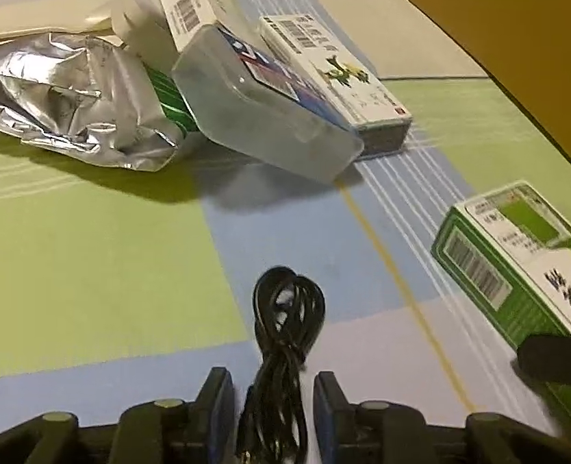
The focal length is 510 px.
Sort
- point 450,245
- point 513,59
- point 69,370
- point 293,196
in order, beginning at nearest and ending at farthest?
point 69,370, point 450,245, point 293,196, point 513,59

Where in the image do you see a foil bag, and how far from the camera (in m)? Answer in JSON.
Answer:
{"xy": [53, 97], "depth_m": 0.233}

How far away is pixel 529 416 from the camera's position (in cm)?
17.5

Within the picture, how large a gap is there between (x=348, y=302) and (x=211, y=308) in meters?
0.055

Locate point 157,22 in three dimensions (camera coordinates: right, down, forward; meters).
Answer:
(-0.069, -0.114, 0.255)

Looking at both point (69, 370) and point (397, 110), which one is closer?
point (69, 370)

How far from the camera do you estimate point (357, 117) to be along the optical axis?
0.253 meters

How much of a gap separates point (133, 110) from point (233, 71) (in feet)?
0.191

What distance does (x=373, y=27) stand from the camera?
394 mm

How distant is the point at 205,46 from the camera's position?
19.8cm

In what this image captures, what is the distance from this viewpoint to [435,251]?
8.81 inches

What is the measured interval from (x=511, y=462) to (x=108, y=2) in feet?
1.268

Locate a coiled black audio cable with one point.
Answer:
(283,364)

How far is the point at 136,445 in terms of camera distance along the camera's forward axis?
0.271 feet

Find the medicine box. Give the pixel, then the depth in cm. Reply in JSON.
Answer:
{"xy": [526, 262], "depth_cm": 18.9}

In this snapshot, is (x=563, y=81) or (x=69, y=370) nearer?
(x=69, y=370)

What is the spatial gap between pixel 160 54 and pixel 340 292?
162 mm

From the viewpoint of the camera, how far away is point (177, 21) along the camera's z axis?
242 mm

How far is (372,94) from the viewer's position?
0.271 metres

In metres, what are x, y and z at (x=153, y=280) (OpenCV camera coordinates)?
(-0.052, 0.019, 0.198)
